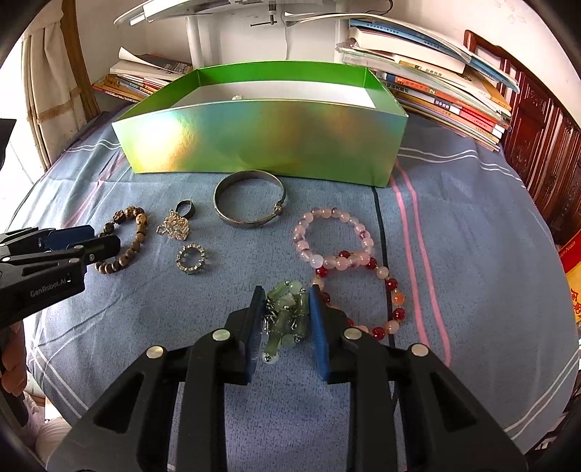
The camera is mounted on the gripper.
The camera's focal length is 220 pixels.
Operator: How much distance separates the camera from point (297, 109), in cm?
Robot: 13.9 centimeters
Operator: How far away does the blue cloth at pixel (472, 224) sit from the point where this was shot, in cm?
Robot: 15.9 centimeters
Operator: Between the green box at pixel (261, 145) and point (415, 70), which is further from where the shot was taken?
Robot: point (415, 70)
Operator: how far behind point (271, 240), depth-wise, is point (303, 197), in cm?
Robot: 2.4 centimeters
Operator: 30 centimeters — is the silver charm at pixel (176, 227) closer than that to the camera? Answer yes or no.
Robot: yes
